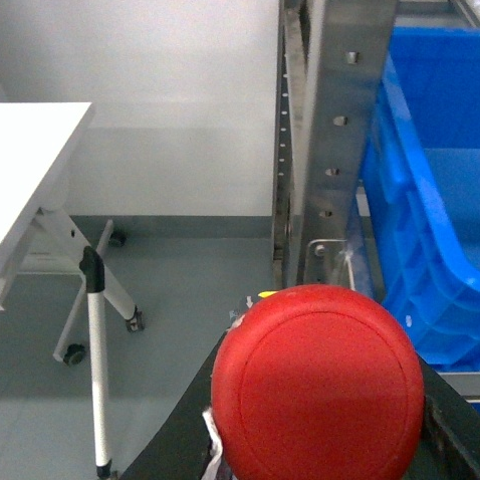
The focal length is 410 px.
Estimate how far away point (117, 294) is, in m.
1.084
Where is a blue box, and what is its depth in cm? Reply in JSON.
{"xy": [472, 174], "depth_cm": 52.7}
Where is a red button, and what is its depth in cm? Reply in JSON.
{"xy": [317, 384], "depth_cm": 6.5}
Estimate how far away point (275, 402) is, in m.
0.065
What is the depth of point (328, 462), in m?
0.064
